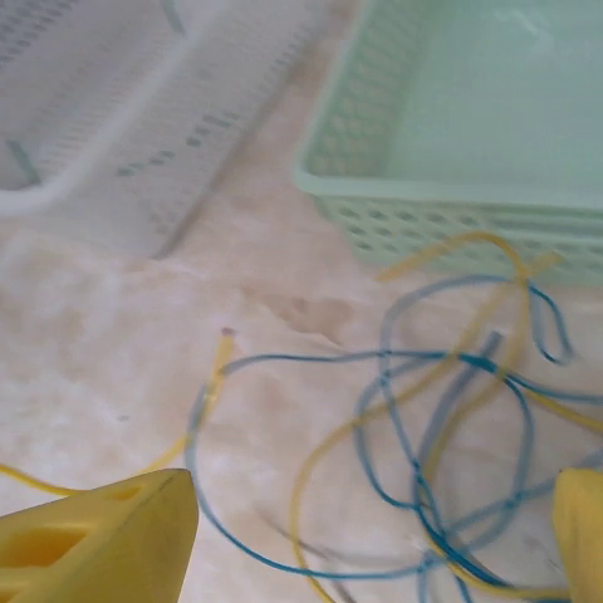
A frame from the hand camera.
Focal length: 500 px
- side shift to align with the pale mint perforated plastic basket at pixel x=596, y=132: right by 139 mm
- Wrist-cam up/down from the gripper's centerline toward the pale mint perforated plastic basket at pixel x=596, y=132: up
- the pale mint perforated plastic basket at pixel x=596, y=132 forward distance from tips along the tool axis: 251 mm
